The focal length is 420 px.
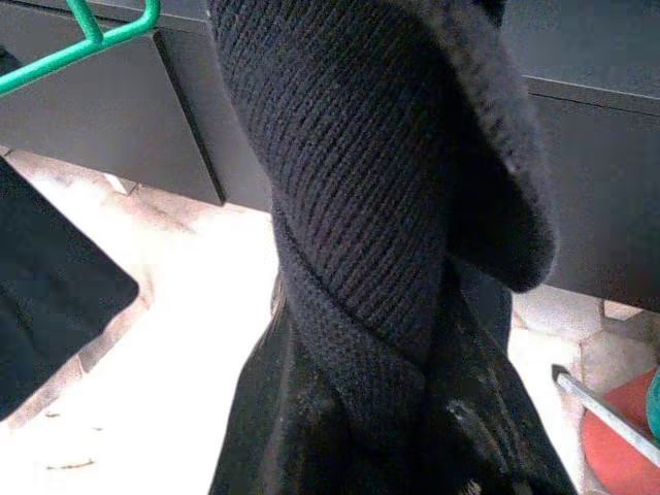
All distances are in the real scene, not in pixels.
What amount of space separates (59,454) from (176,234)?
48.7cm

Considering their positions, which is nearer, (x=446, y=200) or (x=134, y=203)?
(x=446, y=200)

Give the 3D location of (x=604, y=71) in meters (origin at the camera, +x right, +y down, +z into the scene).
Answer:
(0.229, -0.148, 0.353)

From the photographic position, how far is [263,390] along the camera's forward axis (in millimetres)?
59

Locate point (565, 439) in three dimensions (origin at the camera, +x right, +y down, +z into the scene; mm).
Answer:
(405, 338, 730)

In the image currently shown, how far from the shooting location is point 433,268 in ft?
0.19

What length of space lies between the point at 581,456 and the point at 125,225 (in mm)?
1050

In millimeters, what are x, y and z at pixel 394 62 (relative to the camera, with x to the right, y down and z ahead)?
(8, -24, 54)

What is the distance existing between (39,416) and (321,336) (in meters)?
0.98

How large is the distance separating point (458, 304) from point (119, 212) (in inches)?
43.57

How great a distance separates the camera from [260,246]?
97.0 cm

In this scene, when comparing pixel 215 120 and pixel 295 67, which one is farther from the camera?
pixel 215 120

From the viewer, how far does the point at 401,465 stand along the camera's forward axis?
0.06m

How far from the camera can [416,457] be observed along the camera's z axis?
6.1cm

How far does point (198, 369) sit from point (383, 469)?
33.64 inches

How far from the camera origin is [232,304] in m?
0.90

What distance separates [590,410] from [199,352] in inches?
28.96

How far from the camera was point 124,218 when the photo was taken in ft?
3.33

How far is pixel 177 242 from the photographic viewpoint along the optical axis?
0.98 m

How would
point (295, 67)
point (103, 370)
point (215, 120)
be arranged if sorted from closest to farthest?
1. point (295, 67)
2. point (215, 120)
3. point (103, 370)

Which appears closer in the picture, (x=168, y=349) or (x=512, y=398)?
(x=512, y=398)

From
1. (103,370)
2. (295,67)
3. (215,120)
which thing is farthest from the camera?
(103,370)

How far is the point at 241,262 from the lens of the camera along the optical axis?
951 mm
